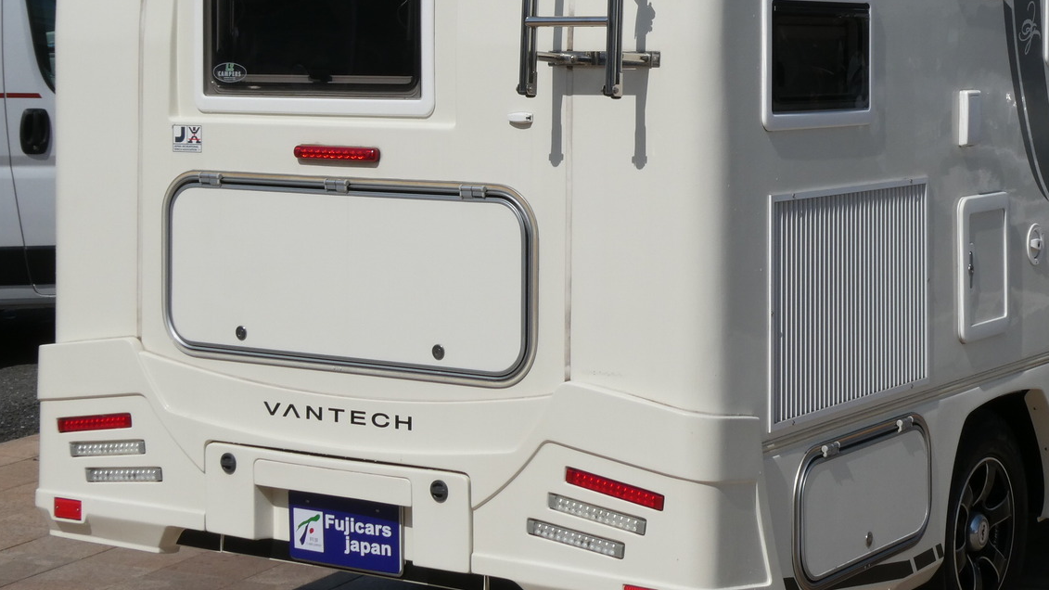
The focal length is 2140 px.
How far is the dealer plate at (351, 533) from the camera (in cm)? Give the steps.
Opposite edges: (289, 524), (400, 541)
True size ~ 26.3 cm
Apparent size = sqrt((400 - 289)**2 + (541 - 524)**2) = 112 px
Depth = focal length * true size / apparent size = 2140 * 26.3 / 112 = 502.5 cm
